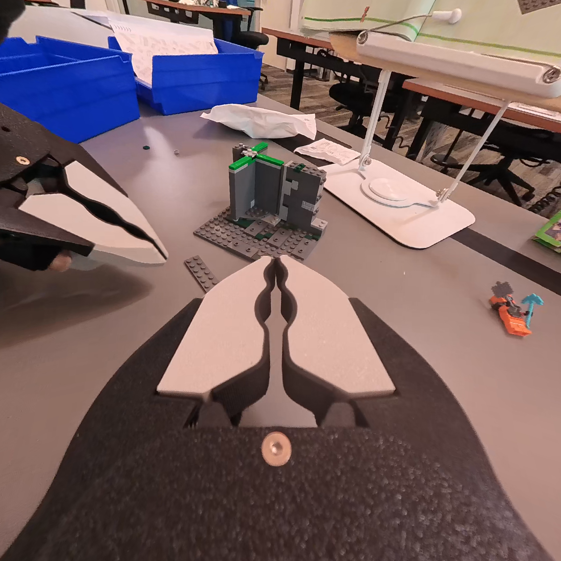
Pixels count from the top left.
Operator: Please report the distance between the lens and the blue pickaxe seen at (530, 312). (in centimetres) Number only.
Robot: 24.1
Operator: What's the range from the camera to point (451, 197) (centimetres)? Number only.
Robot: 41.6
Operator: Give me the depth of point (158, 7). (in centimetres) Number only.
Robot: 269.0
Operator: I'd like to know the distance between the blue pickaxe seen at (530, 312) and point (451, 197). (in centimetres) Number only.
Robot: 24.8
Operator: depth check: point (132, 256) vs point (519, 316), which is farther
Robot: point (519, 316)
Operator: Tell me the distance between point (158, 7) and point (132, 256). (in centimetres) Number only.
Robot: 415.0
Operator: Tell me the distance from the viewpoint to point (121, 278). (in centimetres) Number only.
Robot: 23.6
